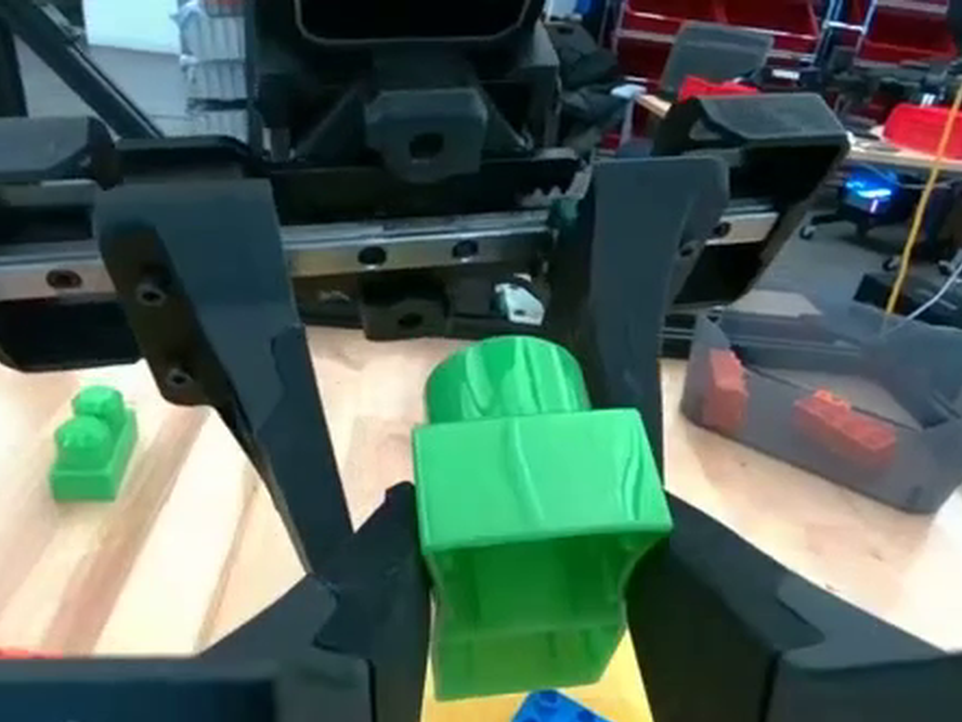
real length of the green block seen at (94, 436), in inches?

2.4 inches.

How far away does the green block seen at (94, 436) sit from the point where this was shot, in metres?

0.358 metres.

